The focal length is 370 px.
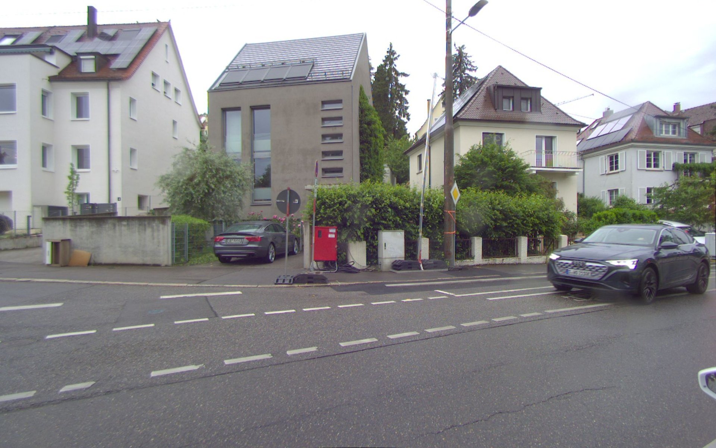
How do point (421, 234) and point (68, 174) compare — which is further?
point (68, 174)

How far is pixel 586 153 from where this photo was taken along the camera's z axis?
35305 mm

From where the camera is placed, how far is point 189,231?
1287cm

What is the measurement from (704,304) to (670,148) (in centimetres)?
3284

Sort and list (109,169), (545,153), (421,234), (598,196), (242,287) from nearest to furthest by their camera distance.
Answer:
(242,287), (421,234), (109,169), (545,153), (598,196)

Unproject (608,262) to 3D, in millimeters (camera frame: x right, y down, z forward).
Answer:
(5477, 758, 8125)

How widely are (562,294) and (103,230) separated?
13.2 metres

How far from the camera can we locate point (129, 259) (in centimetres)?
1160

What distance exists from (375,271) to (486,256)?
4785 mm

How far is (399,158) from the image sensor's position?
39789mm

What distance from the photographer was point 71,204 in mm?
19811

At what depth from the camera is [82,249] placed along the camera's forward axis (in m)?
11.7

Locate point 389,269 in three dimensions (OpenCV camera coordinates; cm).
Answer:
(89, 124, 1116)

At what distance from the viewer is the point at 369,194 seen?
11.5m

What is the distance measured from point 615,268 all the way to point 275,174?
1517 cm

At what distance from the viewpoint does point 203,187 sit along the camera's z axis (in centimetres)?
1431

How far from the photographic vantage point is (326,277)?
9092 mm

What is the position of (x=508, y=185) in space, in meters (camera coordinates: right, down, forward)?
(7.37, -1.95, 18.30)

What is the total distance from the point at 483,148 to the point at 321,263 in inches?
494

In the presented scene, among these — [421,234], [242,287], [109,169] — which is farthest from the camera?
[109,169]

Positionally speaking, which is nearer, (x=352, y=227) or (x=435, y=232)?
(x=352, y=227)

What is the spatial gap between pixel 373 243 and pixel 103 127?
63.4ft

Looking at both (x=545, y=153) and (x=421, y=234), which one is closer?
(x=421, y=234)
